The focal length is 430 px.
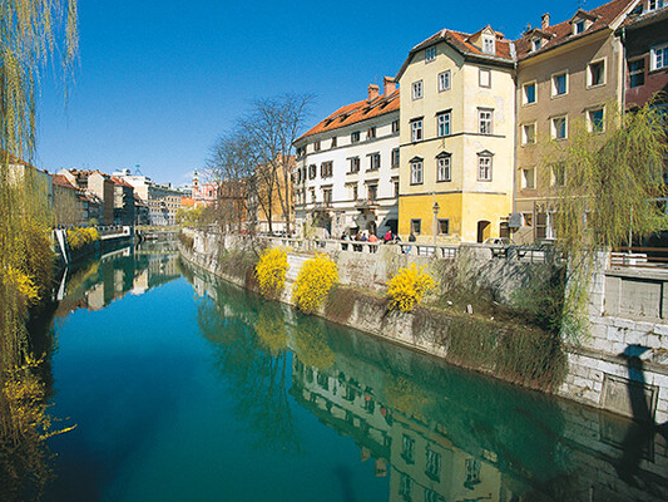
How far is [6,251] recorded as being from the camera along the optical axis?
16.4 ft

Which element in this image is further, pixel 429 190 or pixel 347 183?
pixel 347 183

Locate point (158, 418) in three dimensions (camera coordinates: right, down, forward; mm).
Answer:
(-4738, 4509, 11381)

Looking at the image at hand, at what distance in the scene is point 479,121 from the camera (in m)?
23.4

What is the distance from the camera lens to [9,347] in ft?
17.8

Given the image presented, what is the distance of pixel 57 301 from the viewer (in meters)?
25.0

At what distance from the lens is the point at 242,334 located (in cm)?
2097

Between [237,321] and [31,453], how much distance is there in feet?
48.5

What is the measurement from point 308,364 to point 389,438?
5.85 m

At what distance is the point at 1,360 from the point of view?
17.6 ft

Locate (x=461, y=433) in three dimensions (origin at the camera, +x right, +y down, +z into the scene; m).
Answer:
(3.29, 4.73, 11.60)

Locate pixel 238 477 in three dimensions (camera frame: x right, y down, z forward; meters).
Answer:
(-2.05, 4.85, 9.19)

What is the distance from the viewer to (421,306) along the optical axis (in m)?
17.3

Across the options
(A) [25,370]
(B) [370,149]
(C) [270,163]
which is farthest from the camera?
(C) [270,163]

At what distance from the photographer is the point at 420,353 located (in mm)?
16595

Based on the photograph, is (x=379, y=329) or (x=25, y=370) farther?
(x=379, y=329)

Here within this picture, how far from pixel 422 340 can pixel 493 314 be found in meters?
2.79

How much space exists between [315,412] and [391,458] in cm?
327

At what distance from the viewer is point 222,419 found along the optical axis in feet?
39.0

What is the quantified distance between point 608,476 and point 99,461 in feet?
35.6

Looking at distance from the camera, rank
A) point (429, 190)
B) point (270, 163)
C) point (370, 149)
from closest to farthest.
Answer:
point (429, 190) < point (370, 149) < point (270, 163)

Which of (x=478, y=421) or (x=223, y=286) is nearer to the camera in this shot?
(x=478, y=421)

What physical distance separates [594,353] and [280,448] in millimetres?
8424
